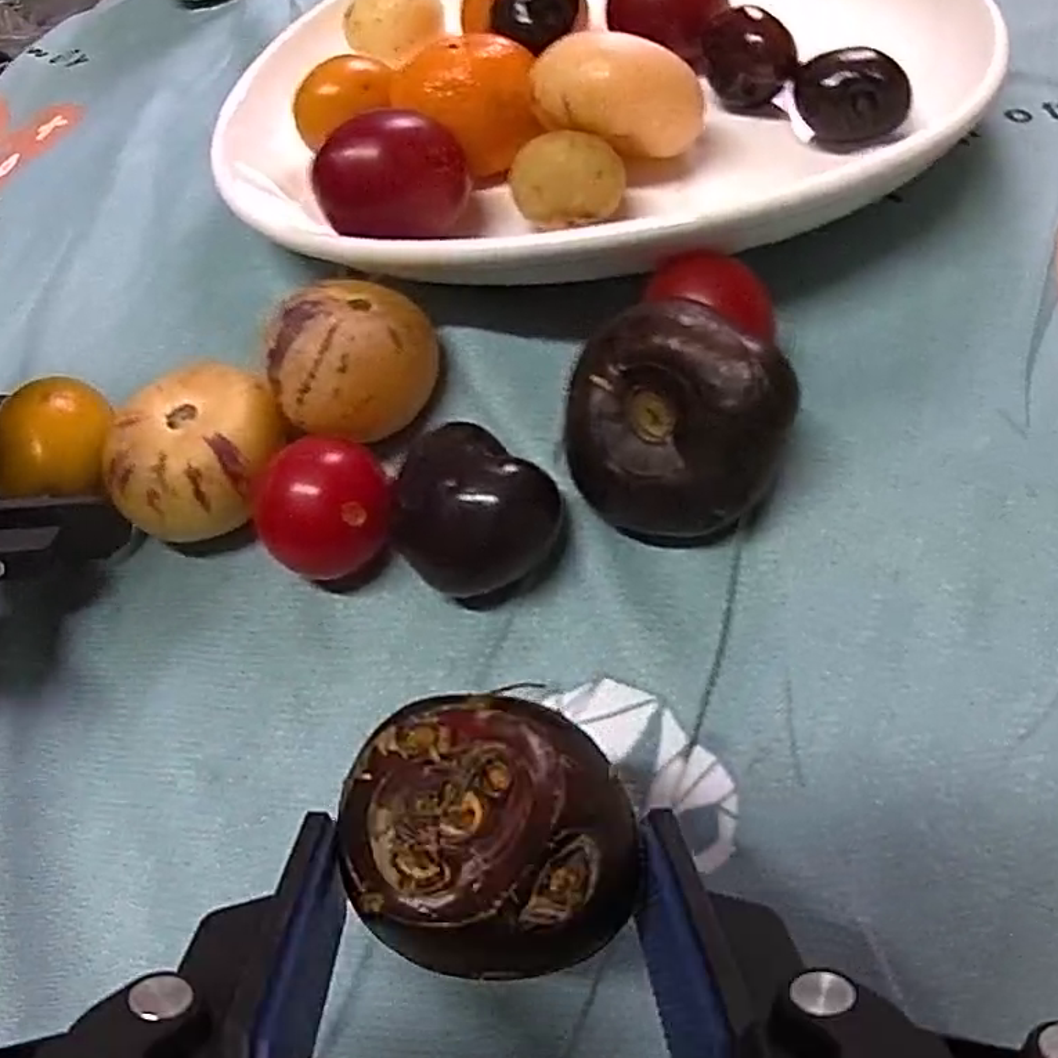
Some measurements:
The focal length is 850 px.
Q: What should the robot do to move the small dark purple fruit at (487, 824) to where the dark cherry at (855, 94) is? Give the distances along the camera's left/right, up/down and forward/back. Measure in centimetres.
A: Right: 9.3 cm, up: 16.1 cm, forward: 7.0 cm
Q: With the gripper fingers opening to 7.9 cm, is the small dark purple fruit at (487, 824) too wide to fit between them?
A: No
